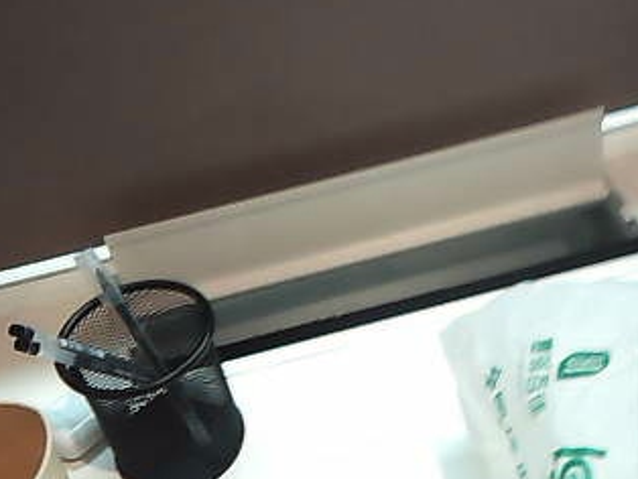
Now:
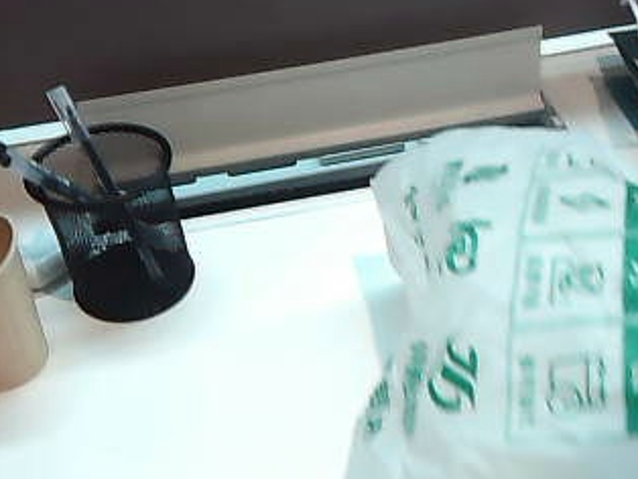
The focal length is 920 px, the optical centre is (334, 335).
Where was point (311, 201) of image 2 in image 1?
[365, 331]
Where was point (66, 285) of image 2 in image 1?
[104, 452]
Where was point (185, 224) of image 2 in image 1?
[228, 367]
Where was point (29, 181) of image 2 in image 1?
[61, 364]
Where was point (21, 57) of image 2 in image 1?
[39, 193]
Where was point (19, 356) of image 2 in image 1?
out of view
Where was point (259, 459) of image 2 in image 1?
out of view
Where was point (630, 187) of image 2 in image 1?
out of view
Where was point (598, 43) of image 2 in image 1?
out of view
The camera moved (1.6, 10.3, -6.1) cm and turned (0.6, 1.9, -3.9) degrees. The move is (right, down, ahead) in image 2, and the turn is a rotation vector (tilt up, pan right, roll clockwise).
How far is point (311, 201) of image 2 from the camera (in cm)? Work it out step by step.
In image 1: (365, 331)
Lens distortion: small
Corrected for the turn = (365, 331) rotated by (-0.6, -1.9, 3.9) degrees = (334, 342)
Shift in y = 342 - 201 = 141 px
Pixels from centre = 342 - 335 = 7 px
Depth = (focal length × move down - pixels from centre × move ahead) / shift = (920 × 10.3 - 7 × (-6.1)) / 141 = (9476 - (-42.7)) / 141 = 9518.7 / 141 = 67.5 cm
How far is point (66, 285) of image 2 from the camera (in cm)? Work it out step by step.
In image 1: (104, 452)
Lens distortion: small
Corrected for the turn = (104, 452) rotated by (-0.6, -1.9, 3.9) degrees = (63, 446)
Shift in y = 446 - 285 = 161 px
Pixels from centre = 446 - 335 = 111 px
Depth = (focal length × move down - pixels from centre × move ahead) / shift = (920 × 10.3 - 111 × (-6.1)) / 161 = (9476 - (-677.1)) / 161 = 10153.1 / 161 = 63.1 cm
